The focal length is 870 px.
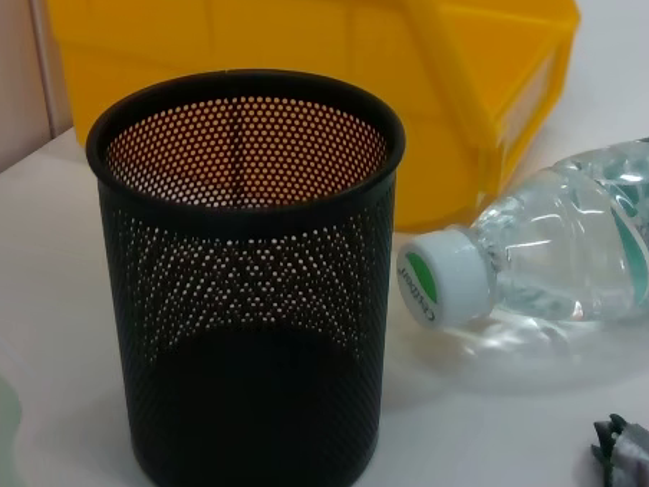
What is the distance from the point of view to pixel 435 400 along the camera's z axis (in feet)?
0.965

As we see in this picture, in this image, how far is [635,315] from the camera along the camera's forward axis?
317 millimetres

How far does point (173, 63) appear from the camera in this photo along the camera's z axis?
367 millimetres

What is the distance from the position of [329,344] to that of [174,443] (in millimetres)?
54

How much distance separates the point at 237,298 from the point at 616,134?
30.7cm

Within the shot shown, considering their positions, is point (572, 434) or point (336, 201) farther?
point (572, 434)

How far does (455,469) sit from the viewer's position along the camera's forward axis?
0.887 feet

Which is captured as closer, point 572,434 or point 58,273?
point 572,434

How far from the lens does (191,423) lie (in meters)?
0.235

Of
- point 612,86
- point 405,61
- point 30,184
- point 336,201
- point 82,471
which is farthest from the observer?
point 612,86

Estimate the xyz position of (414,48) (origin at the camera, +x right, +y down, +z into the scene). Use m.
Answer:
(0.032, -0.070, 0.314)

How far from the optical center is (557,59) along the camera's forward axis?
0.412m

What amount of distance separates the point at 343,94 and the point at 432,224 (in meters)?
0.130

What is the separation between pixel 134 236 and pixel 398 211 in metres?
0.176

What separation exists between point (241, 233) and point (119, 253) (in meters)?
0.038

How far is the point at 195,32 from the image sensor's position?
0.352 m

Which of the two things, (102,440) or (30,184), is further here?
(30,184)

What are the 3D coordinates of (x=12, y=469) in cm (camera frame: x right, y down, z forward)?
(-9.5, 6.9, 26.3)

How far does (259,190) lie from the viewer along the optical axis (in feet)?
0.906

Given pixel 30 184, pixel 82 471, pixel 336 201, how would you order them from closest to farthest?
1. pixel 336 201
2. pixel 82 471
3. pixel 30 184

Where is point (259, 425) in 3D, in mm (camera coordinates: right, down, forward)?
(-17, 49, 235)

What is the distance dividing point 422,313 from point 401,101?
8.3 cm

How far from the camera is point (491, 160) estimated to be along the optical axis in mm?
333
